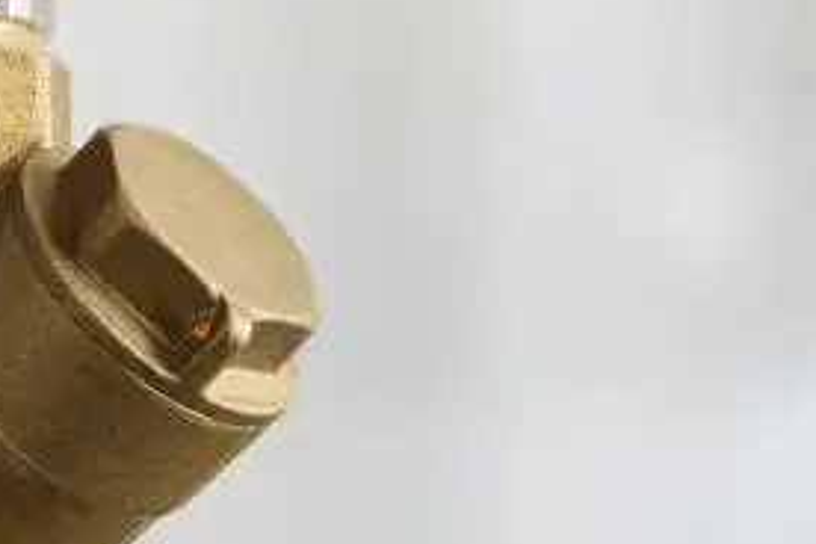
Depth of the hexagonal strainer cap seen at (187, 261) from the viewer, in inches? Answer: Approx. 11 inches.
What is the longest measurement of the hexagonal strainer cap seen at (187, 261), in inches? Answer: Approx. 1 inch.
